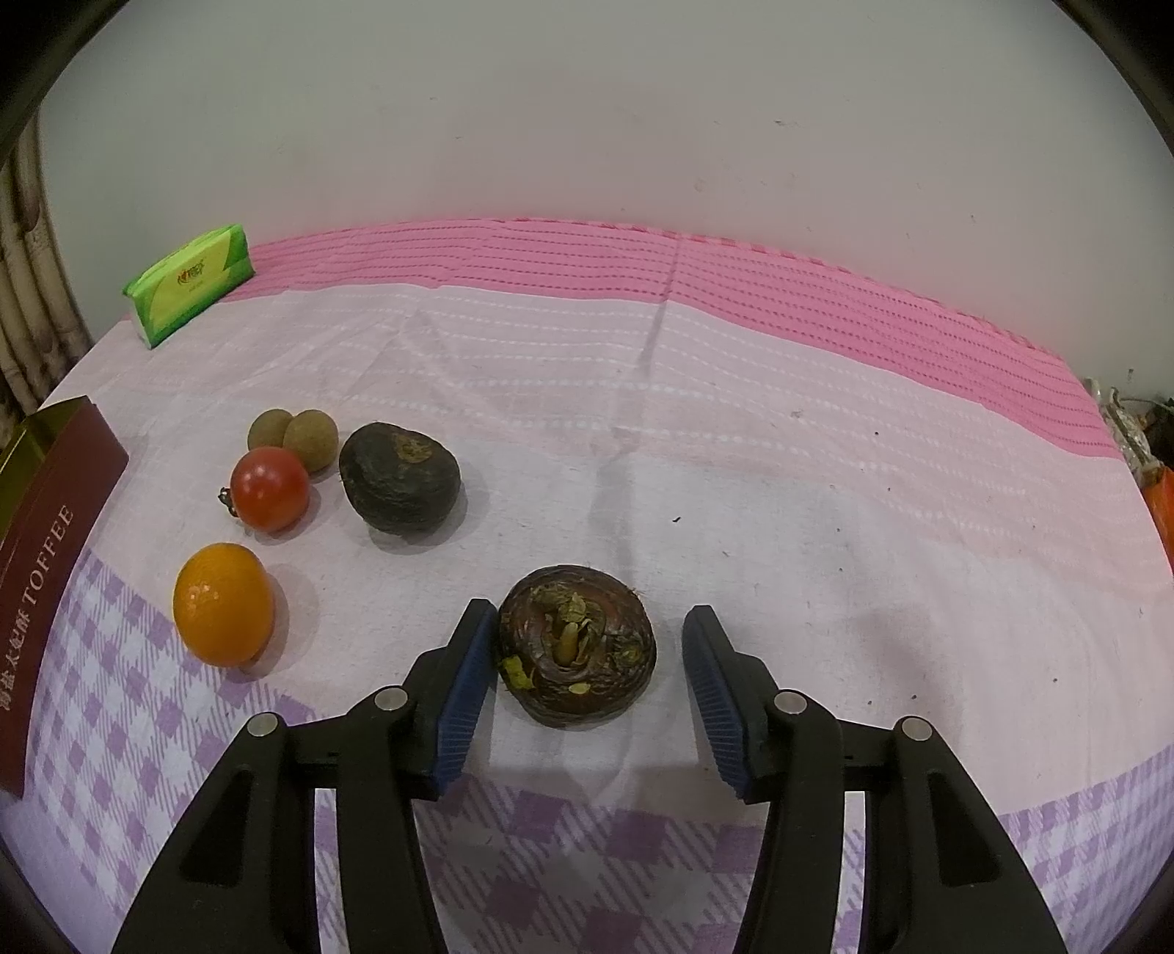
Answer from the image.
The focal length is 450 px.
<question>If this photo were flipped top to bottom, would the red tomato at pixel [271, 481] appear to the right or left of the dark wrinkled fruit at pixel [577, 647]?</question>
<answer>left</answer>
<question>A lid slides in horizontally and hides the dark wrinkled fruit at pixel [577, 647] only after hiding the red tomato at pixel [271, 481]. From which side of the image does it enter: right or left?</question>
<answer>left</answer>
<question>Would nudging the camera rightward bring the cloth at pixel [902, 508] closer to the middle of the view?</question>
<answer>yes</answer>
